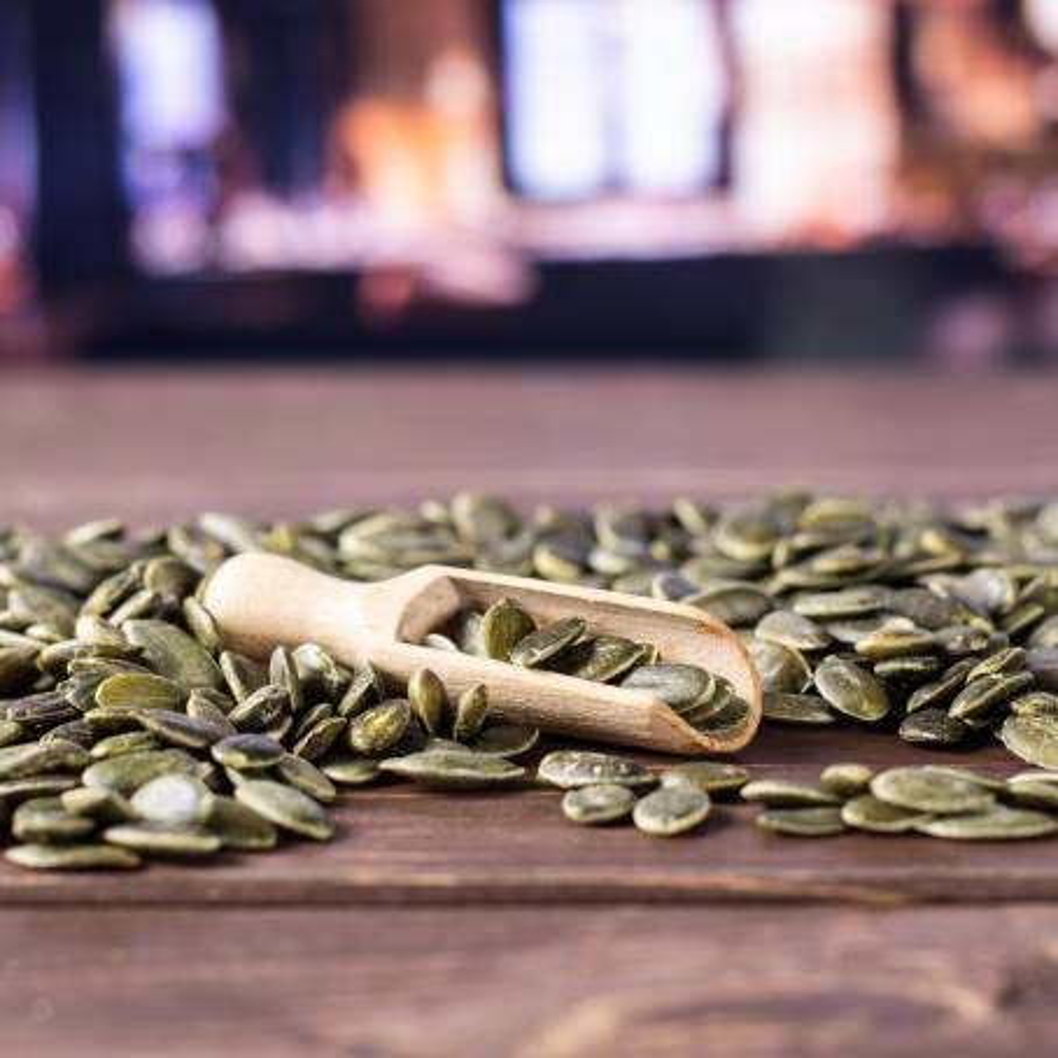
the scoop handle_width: 1.2 cm.
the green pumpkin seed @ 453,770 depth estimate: 26.9 cm.
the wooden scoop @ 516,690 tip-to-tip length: 6.4 cm.
